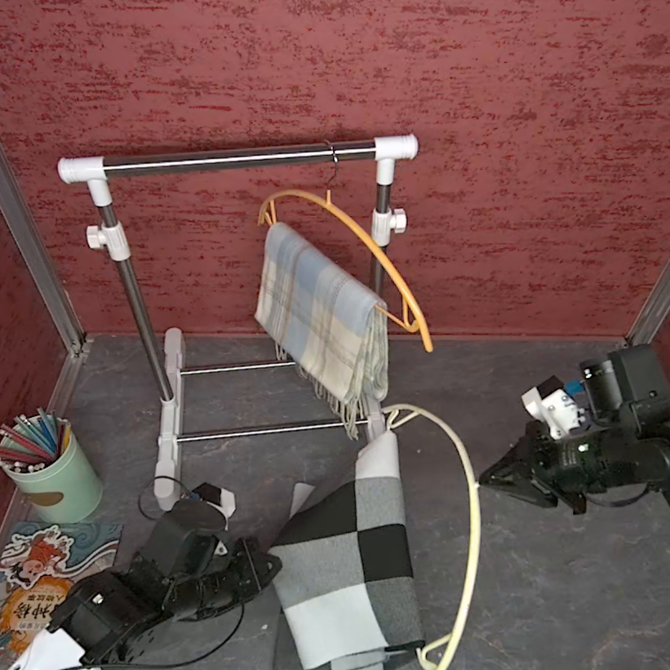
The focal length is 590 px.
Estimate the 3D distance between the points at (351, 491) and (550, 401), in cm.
28.5
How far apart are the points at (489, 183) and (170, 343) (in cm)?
67.1
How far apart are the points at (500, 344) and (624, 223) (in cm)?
31.7
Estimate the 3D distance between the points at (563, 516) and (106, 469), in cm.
78.2
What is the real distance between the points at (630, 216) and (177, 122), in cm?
78.7
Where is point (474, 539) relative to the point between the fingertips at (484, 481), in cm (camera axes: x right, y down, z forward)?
-1.8, 6.2, -2.8
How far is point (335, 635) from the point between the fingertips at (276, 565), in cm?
11.2
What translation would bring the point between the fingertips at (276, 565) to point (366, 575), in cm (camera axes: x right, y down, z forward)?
11.4, 0.2, -3.3
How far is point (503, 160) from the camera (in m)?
0.966
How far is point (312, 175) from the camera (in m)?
0.991
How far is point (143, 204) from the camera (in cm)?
103.4
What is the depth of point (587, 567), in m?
0.926
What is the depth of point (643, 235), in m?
1.085
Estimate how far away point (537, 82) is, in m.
0.867
